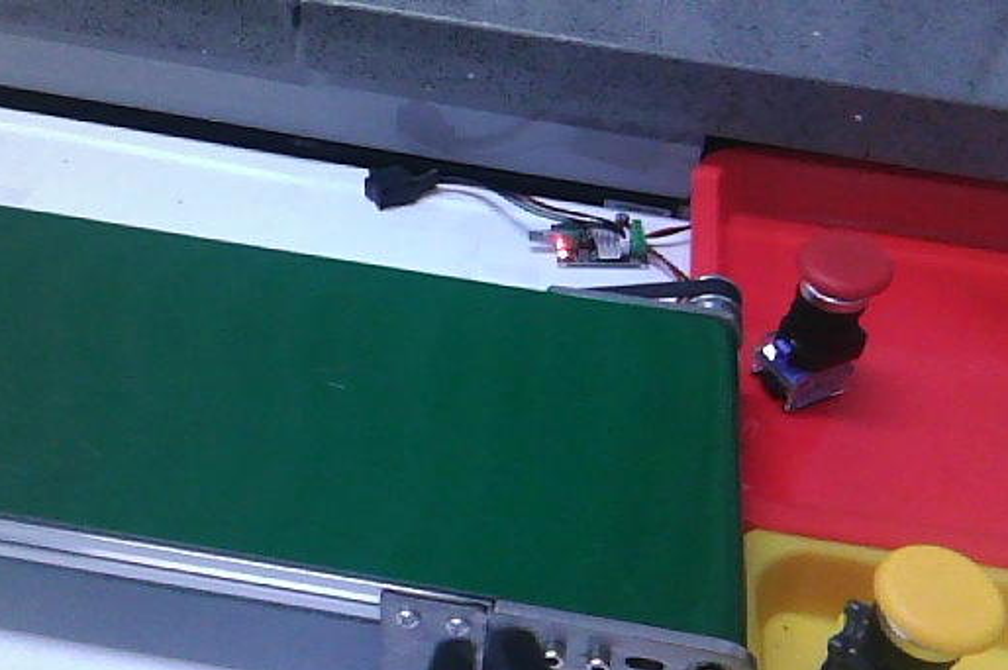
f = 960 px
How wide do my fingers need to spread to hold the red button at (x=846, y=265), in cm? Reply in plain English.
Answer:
The real width of the red button at (x=846, y=265) is roughly 3.6 centimeters.
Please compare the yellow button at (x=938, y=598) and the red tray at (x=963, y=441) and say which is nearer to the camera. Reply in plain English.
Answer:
Of the yellow button at (x=938, y=598) and the red tray at (x=963, y=441), the camera is closer to the yellow button.
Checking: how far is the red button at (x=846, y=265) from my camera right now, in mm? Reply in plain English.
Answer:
The red button at (x=846, y=265) appears at a camera distance of 393 millimeters.
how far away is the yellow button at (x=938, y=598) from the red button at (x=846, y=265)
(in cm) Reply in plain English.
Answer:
The straight-line distance between the red button at (x=846, y=265) and the yellow button at (x=938, y=598) is 15.7 centimeters.
